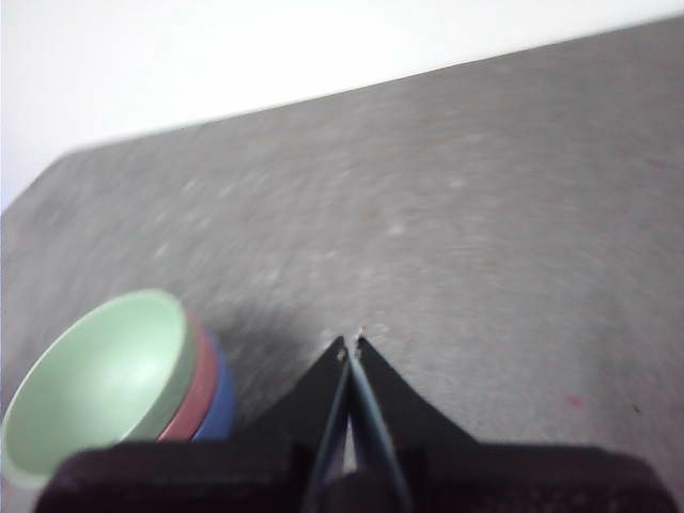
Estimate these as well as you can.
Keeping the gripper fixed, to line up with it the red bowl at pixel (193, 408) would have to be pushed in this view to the right.
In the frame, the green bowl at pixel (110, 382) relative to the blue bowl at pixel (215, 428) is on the left.
